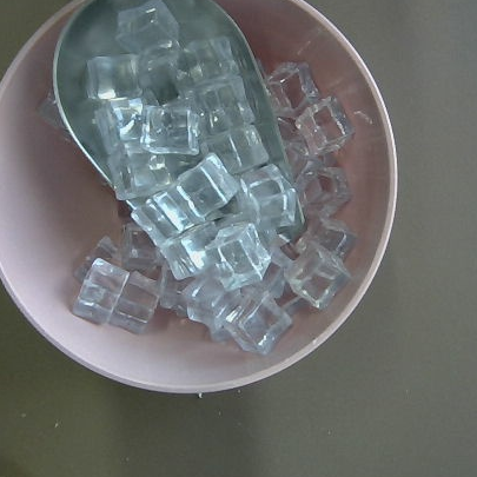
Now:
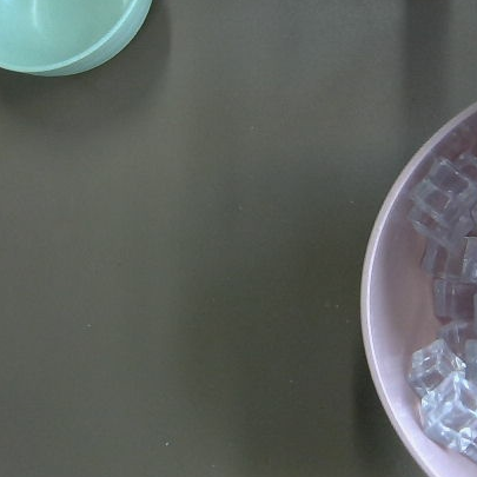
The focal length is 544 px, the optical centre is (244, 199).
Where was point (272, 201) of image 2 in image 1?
out of view
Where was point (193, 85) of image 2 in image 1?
out of view
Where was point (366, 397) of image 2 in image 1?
hidden
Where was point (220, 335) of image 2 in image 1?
out of view
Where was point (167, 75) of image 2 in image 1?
out of view
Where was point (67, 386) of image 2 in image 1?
out of view
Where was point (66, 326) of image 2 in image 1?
out of view
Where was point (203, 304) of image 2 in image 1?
out of view
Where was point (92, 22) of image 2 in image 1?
out of view
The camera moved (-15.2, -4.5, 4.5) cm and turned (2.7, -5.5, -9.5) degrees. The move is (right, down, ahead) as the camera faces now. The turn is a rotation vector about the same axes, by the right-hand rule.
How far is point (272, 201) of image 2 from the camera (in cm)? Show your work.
Same point in image 1: out of view, so can't triangulate
Depth by eye ≈ 34.0 cm
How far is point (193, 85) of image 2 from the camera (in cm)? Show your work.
Same point in image 1: out of view, so can't triangulate
Depth by eye ≈ 35.7 cm
